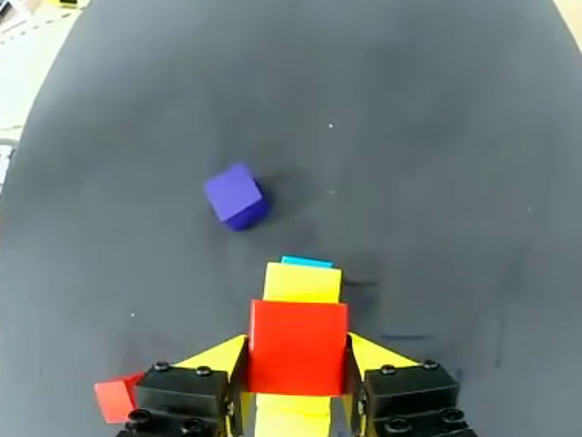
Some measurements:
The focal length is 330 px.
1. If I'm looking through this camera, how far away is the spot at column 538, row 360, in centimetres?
The camera sees the spot at column 538, row 360 at a depth of 17.9 centimetres.
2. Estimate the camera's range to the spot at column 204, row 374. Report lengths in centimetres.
The depth of the spot at column 204, row 374 is 7.6 centimetres.
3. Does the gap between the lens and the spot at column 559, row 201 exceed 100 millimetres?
yes
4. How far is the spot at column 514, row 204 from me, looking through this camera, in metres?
The distance from the camera to the spot at column 514, row 204 is 0.212 metres.
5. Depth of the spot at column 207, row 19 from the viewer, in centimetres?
From the lens, the spot at column 207, row 19 is about 28.8 centimetres away.
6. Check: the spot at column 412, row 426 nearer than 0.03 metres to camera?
no
